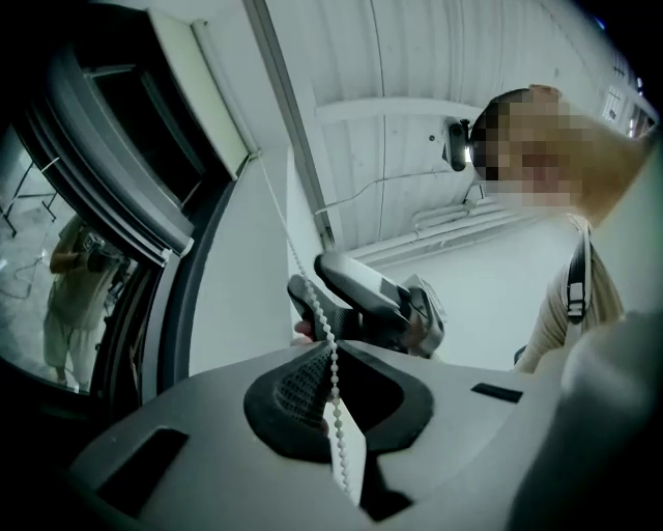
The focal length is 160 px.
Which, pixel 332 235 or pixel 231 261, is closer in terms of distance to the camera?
pixel 231 261

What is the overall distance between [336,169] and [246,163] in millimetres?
781

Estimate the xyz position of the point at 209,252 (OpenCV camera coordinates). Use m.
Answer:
(-0.336, -0.031, 0.366)

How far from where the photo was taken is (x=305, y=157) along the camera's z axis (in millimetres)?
1082

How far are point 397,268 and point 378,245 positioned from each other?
1.882ft

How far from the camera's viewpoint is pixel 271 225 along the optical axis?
356 mm

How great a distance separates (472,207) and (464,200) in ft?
0.537

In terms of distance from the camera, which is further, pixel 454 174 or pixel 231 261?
pixel 454 174

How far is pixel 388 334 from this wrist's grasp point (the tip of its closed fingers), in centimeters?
6.0

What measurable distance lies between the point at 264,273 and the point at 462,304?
87.38 inches

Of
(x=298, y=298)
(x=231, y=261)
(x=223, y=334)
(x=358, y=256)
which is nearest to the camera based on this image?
(x=298, y=298)

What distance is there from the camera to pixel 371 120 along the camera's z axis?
0.900 metres

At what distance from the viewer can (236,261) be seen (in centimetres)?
32.0

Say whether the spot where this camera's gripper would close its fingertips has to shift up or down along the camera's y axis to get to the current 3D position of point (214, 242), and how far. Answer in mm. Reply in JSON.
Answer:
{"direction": "up", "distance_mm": 116}

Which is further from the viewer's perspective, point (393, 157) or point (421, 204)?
point (421, 204)

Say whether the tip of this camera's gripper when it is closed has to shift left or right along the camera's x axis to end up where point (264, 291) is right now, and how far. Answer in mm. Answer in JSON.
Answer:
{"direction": "left", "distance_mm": 129}

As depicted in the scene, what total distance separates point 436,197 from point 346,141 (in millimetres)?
1313

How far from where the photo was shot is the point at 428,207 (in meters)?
1.750

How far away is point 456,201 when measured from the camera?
1.725 meters

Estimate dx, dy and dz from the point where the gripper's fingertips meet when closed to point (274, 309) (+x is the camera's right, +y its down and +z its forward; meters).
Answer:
(-0.104, 0.022, 0.134)

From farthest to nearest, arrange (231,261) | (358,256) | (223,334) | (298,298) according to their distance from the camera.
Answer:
(358,256), (231,261), (223,334), (298,298)

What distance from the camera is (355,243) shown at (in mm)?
2133

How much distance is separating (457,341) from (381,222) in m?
1.674

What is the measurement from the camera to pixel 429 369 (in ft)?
0.203

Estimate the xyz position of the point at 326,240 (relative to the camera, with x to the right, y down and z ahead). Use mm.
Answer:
(-64, -271, 1757)

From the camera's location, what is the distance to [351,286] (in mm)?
118

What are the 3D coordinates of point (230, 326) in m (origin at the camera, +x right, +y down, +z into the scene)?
(-0.183, 0.112, 0.242)
